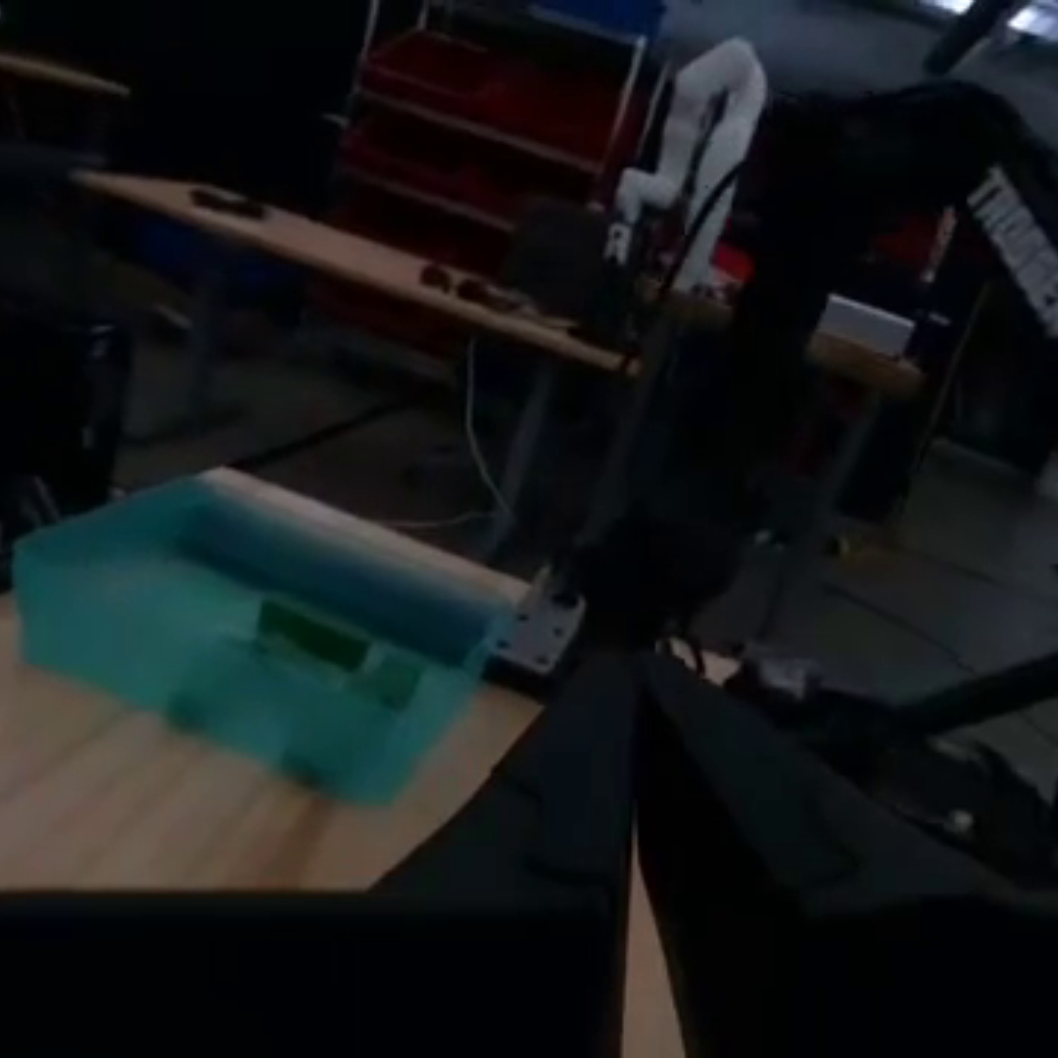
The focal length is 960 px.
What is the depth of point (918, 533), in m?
4.849
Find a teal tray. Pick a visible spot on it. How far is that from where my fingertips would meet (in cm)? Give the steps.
Where the fingertips would meet: at (638, 704), depth ≈ 11.0 cm
Teal tray: at (339, 615), depth ≈ 66.7 cm
Forward = object depth − fingertip depth = 66.7 − 11.0 = 55.7 cm
Right of the fingertips ≈ -15.8 cm
Down from the fingertips ≈ 3.5 cm
Straight-line distance = √(forward² + right² + down²) = √(55.7² + (-15.8)² + 3.5²) = 58.0 cm
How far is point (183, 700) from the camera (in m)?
0.527
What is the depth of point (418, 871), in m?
0.061
